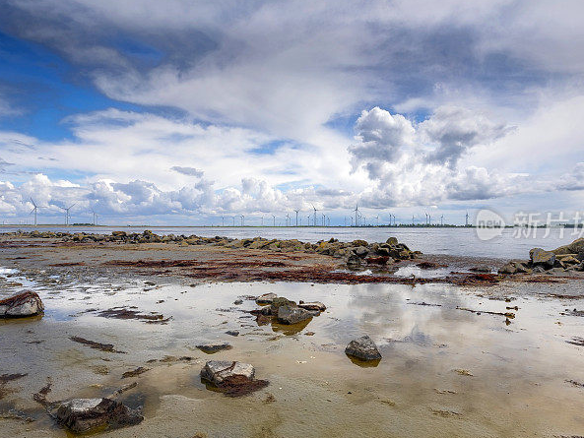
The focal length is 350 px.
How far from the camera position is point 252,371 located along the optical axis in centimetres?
617

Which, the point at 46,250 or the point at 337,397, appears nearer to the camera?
the point at 337,397

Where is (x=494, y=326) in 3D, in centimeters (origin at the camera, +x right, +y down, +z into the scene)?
(563, 300, 955)

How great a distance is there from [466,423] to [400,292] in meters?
10.2

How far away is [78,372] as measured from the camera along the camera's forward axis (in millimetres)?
6366

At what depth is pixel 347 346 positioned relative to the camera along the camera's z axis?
7.64 m

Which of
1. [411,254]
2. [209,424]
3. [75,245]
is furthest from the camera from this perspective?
[75,245]

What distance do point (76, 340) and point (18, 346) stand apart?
106cm

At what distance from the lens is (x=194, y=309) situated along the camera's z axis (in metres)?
11.2

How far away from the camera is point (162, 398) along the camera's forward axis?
5401 millimetres

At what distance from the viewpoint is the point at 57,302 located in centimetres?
1186

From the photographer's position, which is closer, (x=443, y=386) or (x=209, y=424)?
(x=209, y=424)

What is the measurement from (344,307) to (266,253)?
2521 centimetres

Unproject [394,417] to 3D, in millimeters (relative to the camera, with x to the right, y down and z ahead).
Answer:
(1446, 2809, 4860)

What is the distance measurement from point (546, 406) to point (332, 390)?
324 centimetres

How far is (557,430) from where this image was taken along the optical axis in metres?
4.55

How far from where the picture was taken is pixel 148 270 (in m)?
21.3

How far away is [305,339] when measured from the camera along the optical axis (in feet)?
27.8

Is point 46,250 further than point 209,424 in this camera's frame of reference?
Yes

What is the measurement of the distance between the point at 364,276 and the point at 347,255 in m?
11.6

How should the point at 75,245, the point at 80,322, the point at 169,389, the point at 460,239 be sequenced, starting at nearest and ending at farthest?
the point at 169,389 < the point at 80,322 < the point at 75,245 < the point at 460,239

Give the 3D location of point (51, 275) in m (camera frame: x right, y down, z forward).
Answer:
(-12.43, 2.97, 18.53)

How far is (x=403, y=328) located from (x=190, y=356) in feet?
18.0
